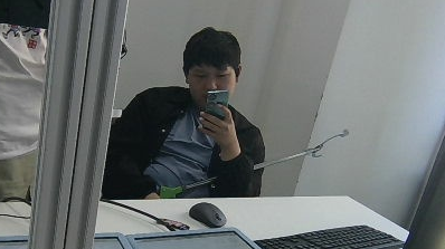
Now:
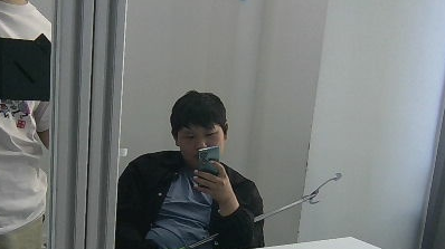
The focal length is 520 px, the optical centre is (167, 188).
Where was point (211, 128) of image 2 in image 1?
[223, 70]
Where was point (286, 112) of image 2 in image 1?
[304, 59]
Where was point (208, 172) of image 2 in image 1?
[214, 115]
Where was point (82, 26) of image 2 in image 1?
out of view
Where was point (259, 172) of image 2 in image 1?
[268, 117]
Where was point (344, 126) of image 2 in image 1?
[361, 81]
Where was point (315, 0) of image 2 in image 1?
out of view
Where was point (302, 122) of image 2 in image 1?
[318, 72]
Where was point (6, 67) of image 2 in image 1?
out of view
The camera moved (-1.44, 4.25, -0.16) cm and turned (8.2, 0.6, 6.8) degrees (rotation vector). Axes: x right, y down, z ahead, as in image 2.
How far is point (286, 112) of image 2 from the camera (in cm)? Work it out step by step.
Same point in image 1: (304, 59)
Lens distortion: small
With the camera's turn undone = (304, 59) rotated by (-8.2, -0.6, -6.8) degrees = (283, 121)
Parallax in y = 121 - 112 = 9 px, too small to triangulate
Estimated depth ≈ 241.1 cm
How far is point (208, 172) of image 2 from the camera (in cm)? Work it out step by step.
Same point in image 1: (214, 115)
Lens distortion: small
With the camera's turn undone = (214, 115) rotated by (-8.2, -0.6, -6.8) degrees = (204, 185)
Parallax in y = 185 - 172 = 13 px
Pixels from centre = 185 - 188 = -3 px
Depth = (focal length · move down - pixels from centre · move ahead) / parallax = (520 · 4.25 - (-3) · (-0.16)) / 13 = (2210 - 0.48) / 13 = 2209.52 / 13 = 170.0 cm
